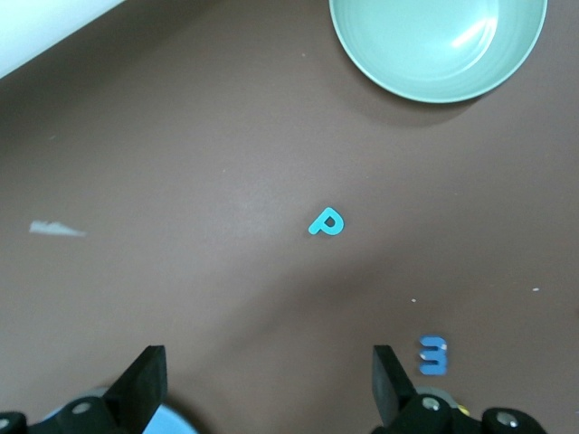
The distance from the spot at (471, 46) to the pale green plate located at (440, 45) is 3 centimetres.
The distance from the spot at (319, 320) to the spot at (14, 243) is 31 centimetres.
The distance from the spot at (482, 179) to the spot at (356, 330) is 20 centimetres.
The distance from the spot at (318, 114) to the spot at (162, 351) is 27 centimetres.
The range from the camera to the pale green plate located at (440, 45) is 34 centimetres.
